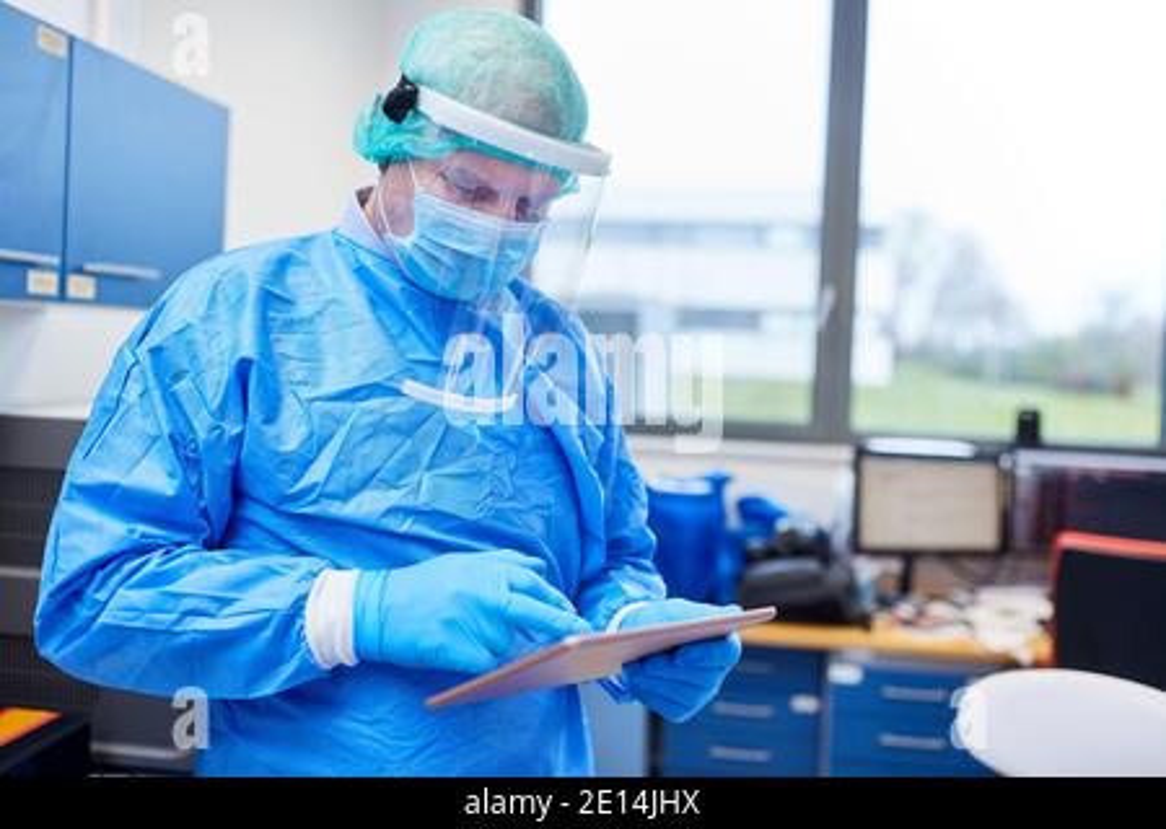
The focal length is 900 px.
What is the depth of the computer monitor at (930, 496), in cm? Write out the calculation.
Opposite edges: (854, 496), (1007, 496)
Real size: about 36.8 cm
Size in pixels = 1007 - 854 = 153 px
Depth = focal length * real size / size in pixels = 900 * 36.8 / 153 = 216.5 cm
